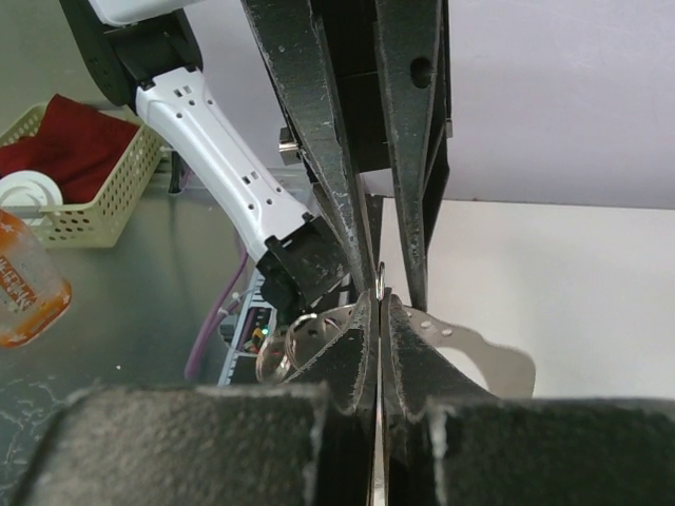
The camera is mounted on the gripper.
Looking at pixel [402, 172] and pixel [592, 354], the one further back is pixel [592, 354].
Of pixel [182, 37] and pixel [157, 364], the one sitting further away is pixel [157, 364].
In the real scene, pixel [84, 36] and pixel [169, 173] are separated by 15.1 inches, point to point.
The distance of pixel [655, 135] from pixel [157, 364] is about 29.9 inches.
Taking depth into account, pixel [592, 354] and pixel [182, 37] are 21.9 inches apart.
From where the picture was taken, pixel [655, 135] is about 25.4 inches away.
The camera depth at pixel [84, 36] is 16.5 inches.
